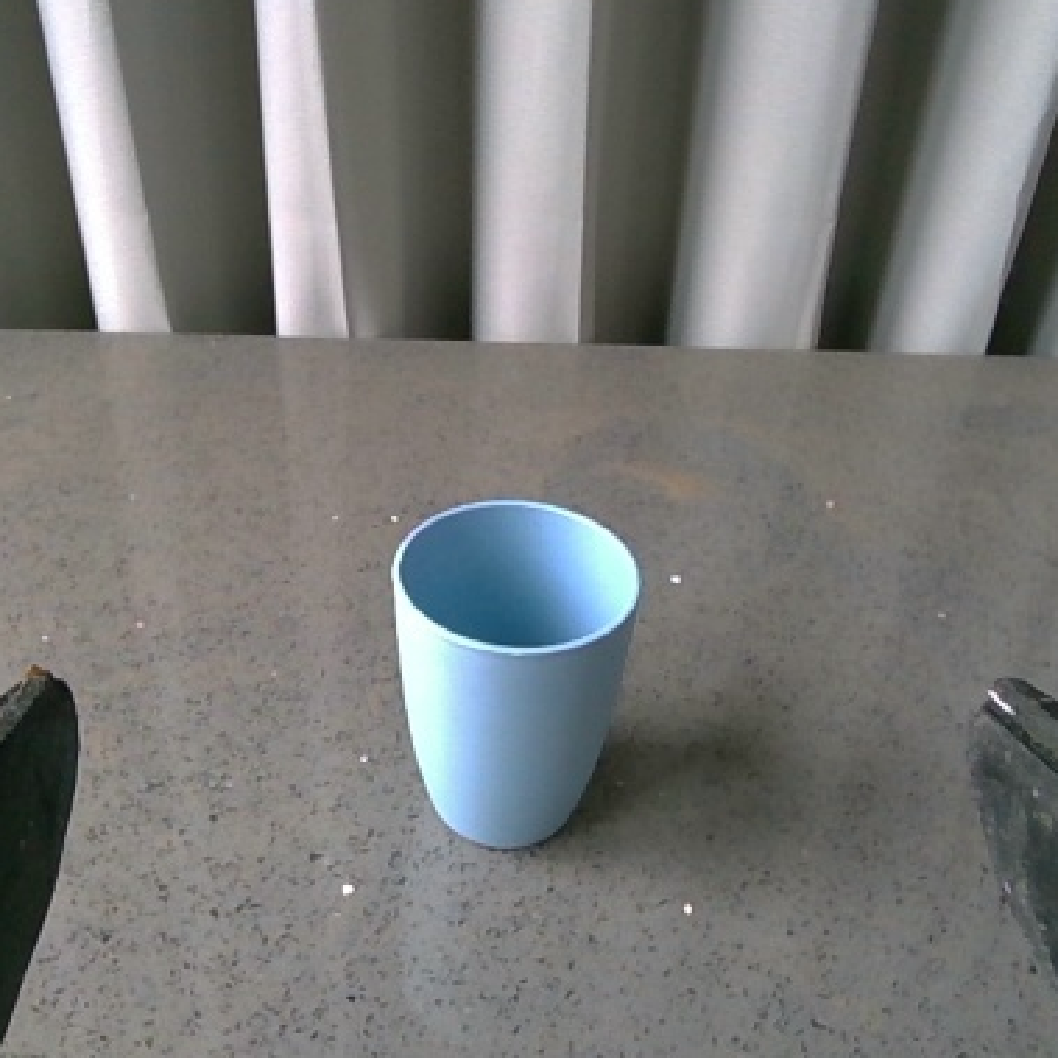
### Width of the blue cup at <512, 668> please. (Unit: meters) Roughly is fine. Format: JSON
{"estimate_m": 0.07}

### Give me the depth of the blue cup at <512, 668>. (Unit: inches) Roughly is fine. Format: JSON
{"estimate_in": 13}

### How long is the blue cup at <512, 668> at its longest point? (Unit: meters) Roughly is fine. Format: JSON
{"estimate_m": 0.12}

